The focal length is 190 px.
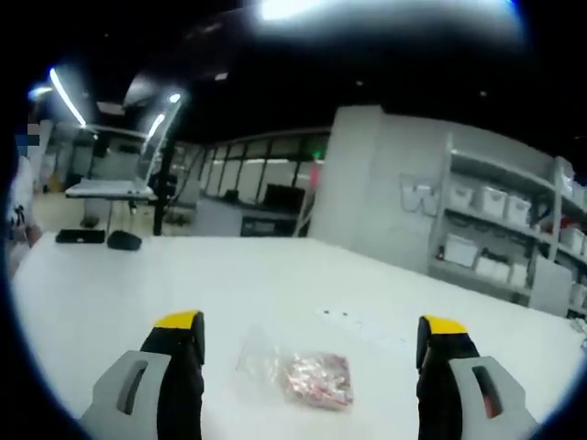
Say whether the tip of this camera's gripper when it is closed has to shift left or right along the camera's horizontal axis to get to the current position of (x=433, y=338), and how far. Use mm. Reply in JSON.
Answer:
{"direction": "right", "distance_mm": 50}

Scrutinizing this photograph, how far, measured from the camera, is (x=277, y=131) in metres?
3.62

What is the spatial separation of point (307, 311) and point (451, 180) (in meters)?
2.09

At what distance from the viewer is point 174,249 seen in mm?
413

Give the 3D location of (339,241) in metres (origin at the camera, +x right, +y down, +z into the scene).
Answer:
(0.478, 0.194, 2.615)

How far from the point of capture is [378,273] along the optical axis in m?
0.64

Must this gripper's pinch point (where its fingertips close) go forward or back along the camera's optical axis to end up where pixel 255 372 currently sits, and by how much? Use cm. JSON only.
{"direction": "forward", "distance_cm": 2.8}

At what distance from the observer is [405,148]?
2.12 meters

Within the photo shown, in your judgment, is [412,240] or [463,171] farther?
[412,240]

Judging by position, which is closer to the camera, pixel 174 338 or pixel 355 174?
pixel 174 338

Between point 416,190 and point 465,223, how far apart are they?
0.72 metres

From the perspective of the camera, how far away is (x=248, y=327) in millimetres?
230

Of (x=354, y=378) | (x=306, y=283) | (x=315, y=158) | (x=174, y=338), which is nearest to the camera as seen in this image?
(x=174, y=338)

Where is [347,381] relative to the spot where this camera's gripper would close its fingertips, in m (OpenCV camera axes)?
(0.030, 0.094, 0.013)

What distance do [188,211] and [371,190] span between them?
8.630 ft

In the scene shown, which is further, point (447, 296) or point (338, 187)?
point (338, 187)

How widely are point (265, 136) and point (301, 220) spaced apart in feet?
7.83

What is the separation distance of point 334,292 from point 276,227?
2.08m

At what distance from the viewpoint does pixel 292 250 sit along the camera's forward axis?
2.356 feet

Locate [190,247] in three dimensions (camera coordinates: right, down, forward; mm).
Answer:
(-315, 54, 469)

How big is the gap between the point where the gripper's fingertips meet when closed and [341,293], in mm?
314

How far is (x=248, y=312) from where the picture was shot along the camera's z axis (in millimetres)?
267

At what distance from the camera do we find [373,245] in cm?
232.2

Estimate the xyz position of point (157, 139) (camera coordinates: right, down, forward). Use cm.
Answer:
(-40.8, -24.3, 38.1)

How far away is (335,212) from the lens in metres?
2.67

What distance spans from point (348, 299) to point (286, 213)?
2312 millimetres

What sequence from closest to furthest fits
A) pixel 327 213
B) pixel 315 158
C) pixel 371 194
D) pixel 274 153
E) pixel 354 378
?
1. pixel 354 378
2. pixel 371 194
3. pixel 327 213
4. pixel 315 158
5. pixel 274 153
